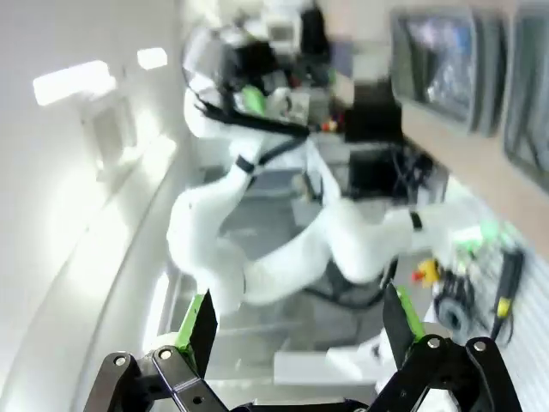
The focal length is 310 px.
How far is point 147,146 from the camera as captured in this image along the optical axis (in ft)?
11.092

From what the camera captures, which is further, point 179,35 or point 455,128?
point 179,35

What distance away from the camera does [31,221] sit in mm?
1430

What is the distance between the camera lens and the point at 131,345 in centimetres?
239.2

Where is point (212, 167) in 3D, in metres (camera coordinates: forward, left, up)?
(5.770, 1.239, 0.826)

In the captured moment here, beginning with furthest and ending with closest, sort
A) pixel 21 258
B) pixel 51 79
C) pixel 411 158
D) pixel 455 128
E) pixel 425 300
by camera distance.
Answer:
pixel 411 158 → pixel 51 79 → pixel 21 258 → pixel 425 300 → pixel 455 128

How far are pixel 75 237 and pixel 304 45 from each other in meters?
2.049

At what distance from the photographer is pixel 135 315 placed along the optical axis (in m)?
2.580

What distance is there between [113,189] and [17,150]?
1194mm

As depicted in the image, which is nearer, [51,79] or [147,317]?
[51,79]

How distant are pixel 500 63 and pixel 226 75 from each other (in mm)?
423

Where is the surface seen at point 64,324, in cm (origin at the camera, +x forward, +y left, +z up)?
(158.6, 137.0, -72.1)

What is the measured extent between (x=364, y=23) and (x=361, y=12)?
13.6 centimetres

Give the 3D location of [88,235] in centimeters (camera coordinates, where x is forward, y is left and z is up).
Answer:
(205.5, 142.6, -18.0)

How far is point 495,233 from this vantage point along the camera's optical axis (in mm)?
613

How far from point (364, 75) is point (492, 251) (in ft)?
7.506

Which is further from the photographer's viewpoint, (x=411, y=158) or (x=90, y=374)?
(x=411, y=158)

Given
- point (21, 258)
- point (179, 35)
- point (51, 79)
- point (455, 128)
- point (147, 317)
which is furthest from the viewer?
point (179, 35)

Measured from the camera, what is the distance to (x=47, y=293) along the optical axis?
1483 mm

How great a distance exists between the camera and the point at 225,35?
1.290 ft

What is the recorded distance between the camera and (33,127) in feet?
4.803

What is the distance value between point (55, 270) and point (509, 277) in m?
2.200

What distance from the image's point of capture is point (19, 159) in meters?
1.349
